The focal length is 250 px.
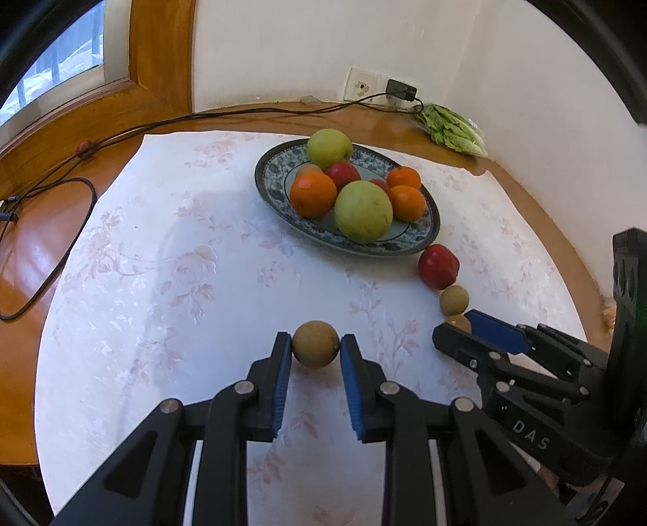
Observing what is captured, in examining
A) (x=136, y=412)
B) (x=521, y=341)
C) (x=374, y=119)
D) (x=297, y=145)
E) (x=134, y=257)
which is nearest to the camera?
(x=136, y=412)

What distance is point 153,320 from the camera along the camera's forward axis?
0.124m

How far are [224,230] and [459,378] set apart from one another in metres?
0.200

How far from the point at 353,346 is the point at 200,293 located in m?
0.096

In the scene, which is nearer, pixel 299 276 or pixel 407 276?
pixel 299 276

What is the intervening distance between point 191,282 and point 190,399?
0.238 feet

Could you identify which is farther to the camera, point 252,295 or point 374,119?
point 374,119

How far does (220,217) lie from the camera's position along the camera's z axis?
0.180 m

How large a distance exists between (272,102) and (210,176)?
30.4cm

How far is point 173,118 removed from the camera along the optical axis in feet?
0.987

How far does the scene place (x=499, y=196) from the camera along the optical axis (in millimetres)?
339

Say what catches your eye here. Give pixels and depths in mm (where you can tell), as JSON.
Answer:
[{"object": "small brown round fruit", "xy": [316, 344], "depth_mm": 113}, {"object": "round wooden table", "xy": [36, 242]}]

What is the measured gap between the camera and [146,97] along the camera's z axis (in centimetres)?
24.1

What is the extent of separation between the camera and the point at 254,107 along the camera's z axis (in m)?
0.367

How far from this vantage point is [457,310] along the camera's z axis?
0.512 feet

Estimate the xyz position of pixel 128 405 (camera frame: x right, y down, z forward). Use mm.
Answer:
(-101, 70, 93)

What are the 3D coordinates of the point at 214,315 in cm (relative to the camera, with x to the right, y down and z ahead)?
(-5.9, 2.3, 13.6)

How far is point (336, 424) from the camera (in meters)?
0.115
